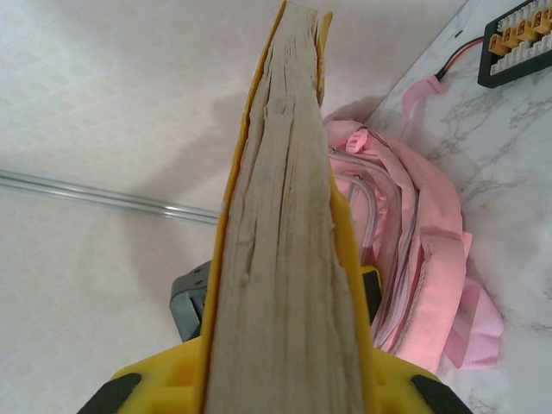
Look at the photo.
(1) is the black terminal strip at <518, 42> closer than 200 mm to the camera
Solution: no
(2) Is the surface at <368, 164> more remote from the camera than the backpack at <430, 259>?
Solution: yes
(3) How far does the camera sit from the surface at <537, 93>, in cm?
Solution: around 30.9 cm
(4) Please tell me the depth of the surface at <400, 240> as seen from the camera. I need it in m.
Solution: around 0.349 m
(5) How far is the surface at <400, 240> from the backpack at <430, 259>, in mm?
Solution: around 42 mm
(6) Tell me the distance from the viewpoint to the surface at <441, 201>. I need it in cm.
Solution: around 34.9 cm
